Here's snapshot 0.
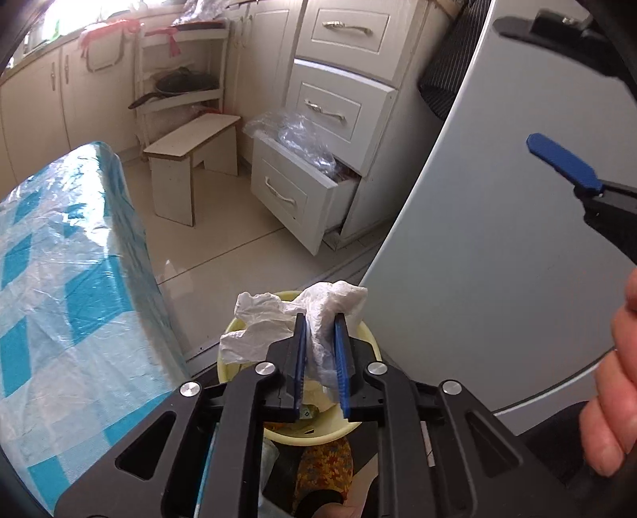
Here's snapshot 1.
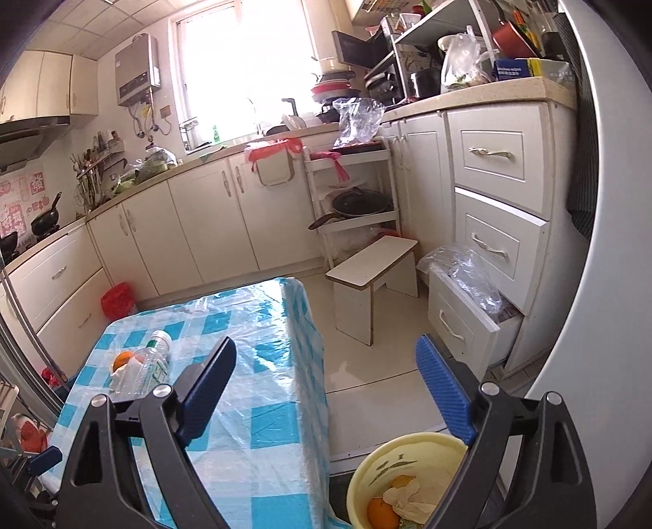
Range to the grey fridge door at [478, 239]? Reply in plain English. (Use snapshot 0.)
That's 26 cm.
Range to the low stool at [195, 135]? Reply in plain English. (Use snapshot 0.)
63 cm.
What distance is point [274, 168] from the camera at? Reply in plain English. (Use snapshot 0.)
That's 61 cm.
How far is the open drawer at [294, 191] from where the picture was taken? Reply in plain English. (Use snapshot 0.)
I'd estimate 59 cm.
